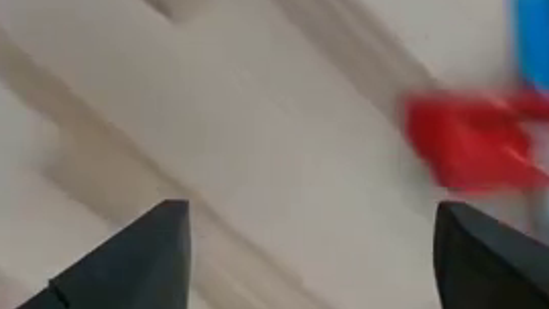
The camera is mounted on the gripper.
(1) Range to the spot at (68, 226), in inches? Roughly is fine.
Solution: In camera coordinates, the spot at (68, 226) has a depth of 8 inches.
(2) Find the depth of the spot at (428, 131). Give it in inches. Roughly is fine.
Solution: Measured from the camera, the spot at (428, 131) is 8 inches away.
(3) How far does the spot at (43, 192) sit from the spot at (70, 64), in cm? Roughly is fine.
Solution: The distance from the spot at (70, 64) to the spot at (43, 192) is 4 centimetres.
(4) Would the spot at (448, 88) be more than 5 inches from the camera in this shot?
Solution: yes
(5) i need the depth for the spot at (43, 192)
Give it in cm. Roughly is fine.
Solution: The camera sees the spot at (43, 192) at a depth of 19 centimetres.
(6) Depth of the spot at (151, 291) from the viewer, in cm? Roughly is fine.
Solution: From the viewpoint of this photo, the spot at (151, 291) is 8 centimetres away.
